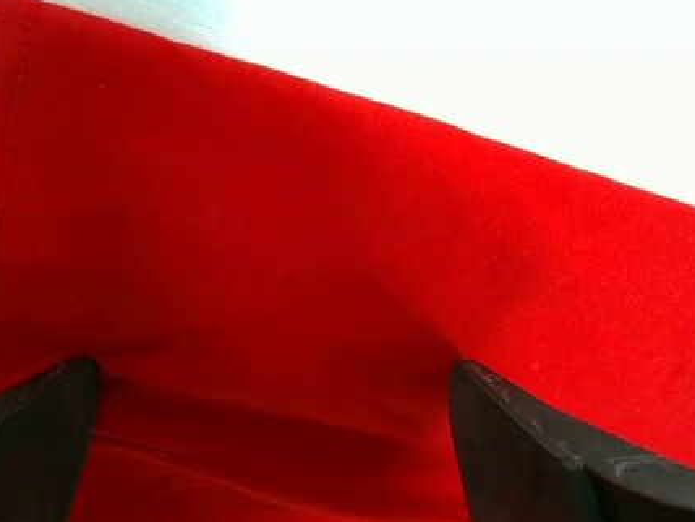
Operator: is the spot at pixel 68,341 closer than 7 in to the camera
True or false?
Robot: True
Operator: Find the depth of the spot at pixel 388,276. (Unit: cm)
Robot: Roughly 14.7 cm
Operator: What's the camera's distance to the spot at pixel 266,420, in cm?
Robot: Roughly 15.6 cm
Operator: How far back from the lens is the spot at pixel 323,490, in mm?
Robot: Roughly 164 mm
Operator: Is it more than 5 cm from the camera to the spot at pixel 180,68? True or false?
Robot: True
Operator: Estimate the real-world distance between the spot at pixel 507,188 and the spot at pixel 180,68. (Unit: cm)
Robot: Roughly 7.3 cm
